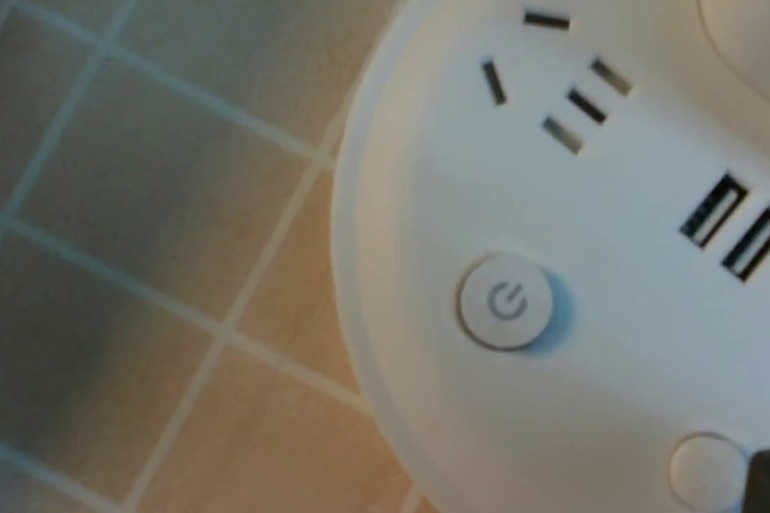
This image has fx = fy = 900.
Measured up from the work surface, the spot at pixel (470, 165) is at 28 mm.
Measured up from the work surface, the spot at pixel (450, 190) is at 28 mm.
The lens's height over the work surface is 171 mm.
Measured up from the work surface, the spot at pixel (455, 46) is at 27 mm.
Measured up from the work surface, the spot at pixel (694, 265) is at 28 mm.
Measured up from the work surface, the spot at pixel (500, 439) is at 27 mm.
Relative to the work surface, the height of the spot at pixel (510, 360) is 28 mm.
